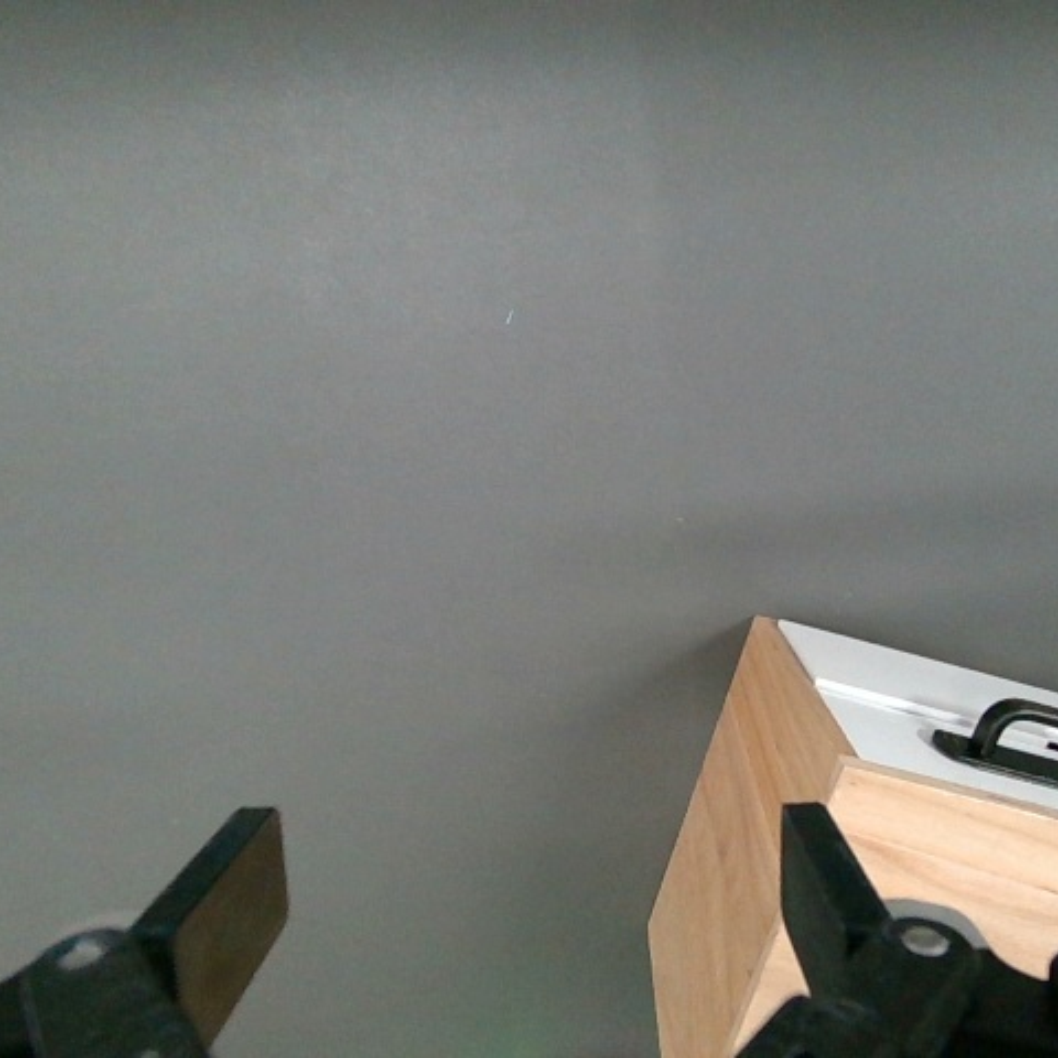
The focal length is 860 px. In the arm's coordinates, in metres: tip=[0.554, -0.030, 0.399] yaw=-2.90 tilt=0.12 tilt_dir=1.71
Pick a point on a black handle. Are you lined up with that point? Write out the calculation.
Black handle: at (975, 750)
Going straight down, the gripper lands at: (579, 506)
Error right in the image ~ 0.201 m
Error up in the image ~ -0.103 m
Image right, in the arm's axes = (cos(yaw), sin(yaw)) = (cos(-2.90), sin(-2.90)) = (-0.971, -0.239)
Image up, in the arm's axes = (-sin(yaw), cos(yaw)) = (0.239, -0.971)
Move = error right * image right + error up * image up = 0.201 * (-0.971, -0.239) + (-0.103) * (0.239, -0.971) = (-0.220, 0.052) m
New position = tip + move = (0.554, -0.030) + (-0.220, 0.052) = (0.334, 0.022) m
Length of the move = sqrt((-0.220)**2 + 0.052**2) = 0.226 m
Lined up (within 0.02 m)? 0.226 >= 0.02, so no
